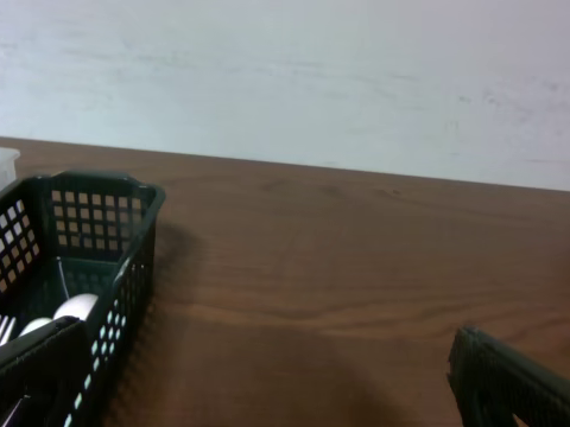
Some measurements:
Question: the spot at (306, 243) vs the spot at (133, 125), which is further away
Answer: The spot at (133, 125).

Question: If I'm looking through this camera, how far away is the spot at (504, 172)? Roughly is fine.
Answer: 636 mm.

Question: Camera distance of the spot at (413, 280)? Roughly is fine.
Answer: 404 mm.

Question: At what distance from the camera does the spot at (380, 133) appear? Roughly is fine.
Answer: 594 mm.

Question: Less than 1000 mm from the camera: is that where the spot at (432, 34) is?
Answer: Yes.

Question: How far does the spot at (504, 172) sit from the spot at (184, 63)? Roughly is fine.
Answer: 525 mm.

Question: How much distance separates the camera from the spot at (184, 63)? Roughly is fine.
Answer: 531 mm.

